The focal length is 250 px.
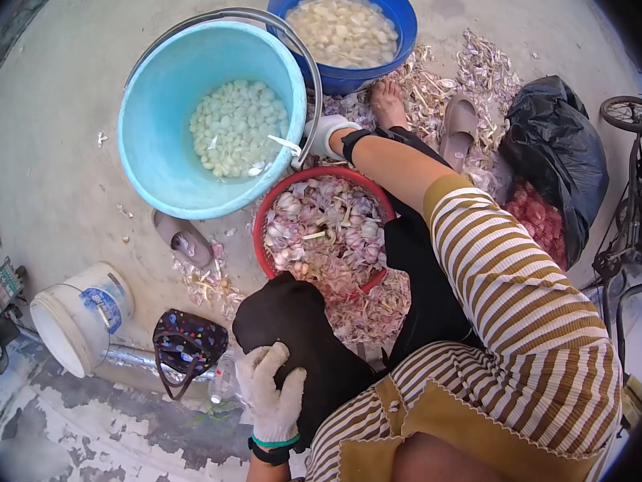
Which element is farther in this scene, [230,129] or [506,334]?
[230,129]

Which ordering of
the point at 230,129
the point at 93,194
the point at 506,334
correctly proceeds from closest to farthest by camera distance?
the point at 506,334 → the point at 230,129 → the point at 93,194

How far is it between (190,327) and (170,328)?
72 millimetres

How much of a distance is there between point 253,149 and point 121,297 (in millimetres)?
671

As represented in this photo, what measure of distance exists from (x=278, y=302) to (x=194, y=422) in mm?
827

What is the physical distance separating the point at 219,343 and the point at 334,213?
52.6 centimetres

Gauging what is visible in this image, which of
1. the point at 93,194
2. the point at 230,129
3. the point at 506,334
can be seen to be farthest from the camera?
the point at 93,194

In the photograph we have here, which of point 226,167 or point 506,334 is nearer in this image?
point 506,334

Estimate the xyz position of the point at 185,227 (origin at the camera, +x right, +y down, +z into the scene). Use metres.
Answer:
(-0.376, -0.039, 0.613)

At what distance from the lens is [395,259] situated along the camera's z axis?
16.63 inches

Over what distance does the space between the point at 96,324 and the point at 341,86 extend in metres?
0.938

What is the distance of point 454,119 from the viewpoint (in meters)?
0.525

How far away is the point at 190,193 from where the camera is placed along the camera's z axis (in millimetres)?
423

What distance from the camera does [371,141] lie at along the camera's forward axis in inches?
12.19

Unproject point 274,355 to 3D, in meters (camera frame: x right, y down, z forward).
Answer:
(-0.054, 0.138, 0.271)

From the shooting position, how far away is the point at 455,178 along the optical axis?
0.216 metres

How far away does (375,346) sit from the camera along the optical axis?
0.783 meters

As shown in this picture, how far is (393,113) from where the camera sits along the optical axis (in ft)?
1.645

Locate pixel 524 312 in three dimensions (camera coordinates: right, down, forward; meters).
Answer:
(0.133, 0.045, 0.114)

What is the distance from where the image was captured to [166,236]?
0.581 meters

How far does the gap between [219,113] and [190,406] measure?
3.546 ft

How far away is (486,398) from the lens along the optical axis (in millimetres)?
121

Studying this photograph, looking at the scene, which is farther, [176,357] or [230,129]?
[176,357]
